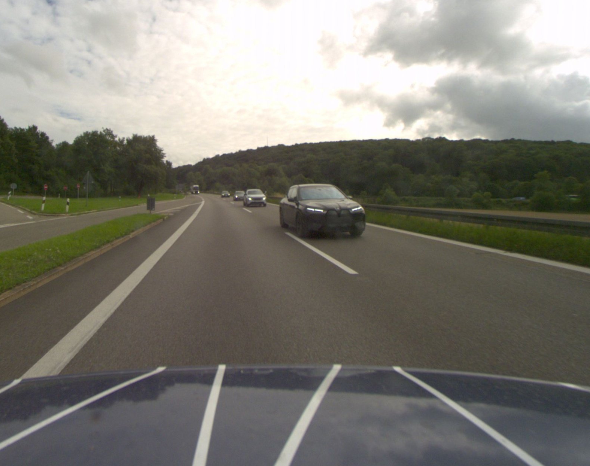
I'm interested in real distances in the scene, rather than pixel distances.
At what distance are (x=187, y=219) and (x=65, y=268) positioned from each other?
1300 cm

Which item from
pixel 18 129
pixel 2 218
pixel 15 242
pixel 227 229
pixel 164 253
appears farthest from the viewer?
pixel 18 129

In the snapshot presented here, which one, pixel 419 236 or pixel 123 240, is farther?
pixel 419 236

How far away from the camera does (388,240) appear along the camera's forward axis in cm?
1140

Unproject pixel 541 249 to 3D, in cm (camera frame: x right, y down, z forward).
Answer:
(490, 27, 840)

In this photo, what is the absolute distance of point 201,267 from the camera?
291 inches

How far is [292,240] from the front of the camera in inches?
440

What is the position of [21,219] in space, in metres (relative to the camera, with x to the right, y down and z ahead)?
(-15.56, -0.61, 16.68)

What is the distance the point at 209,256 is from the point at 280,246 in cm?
237

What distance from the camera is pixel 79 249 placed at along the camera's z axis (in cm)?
789

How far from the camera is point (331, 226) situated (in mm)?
13608

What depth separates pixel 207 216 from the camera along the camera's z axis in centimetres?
2108

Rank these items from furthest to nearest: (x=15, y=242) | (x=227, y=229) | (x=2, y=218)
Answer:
(x=2, y=218)
(x=227, y=229)
(x=15, y=242)

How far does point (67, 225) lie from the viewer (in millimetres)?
14861

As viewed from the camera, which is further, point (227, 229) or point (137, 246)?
point (227, 229)

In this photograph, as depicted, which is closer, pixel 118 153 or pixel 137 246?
pixel 137 246

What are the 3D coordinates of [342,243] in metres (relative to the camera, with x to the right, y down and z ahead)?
(1.24, 0.29, 10.57)

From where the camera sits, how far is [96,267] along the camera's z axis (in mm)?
7057

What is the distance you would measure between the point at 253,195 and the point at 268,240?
23327mm

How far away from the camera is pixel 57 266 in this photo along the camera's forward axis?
6.15 metres

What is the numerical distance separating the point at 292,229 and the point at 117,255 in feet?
23.7

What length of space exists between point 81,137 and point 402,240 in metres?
73.9

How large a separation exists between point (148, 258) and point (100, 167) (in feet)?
221
